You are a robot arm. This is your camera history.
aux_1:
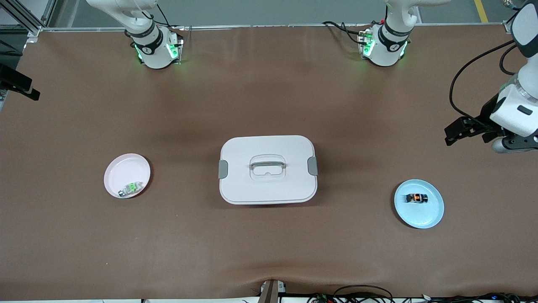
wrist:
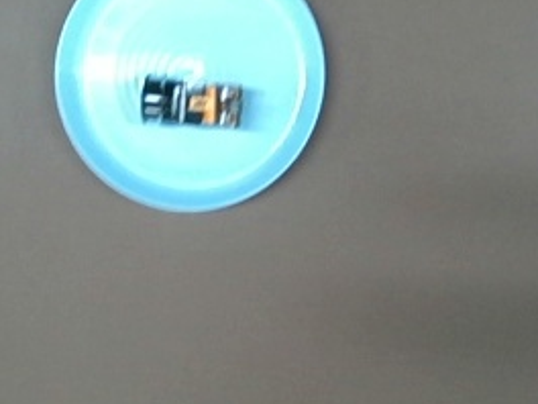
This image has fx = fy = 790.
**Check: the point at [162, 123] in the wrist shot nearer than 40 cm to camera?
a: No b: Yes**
a

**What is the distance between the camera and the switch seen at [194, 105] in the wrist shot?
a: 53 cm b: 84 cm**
a

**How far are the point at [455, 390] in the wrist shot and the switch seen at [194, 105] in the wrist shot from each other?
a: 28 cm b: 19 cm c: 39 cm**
a

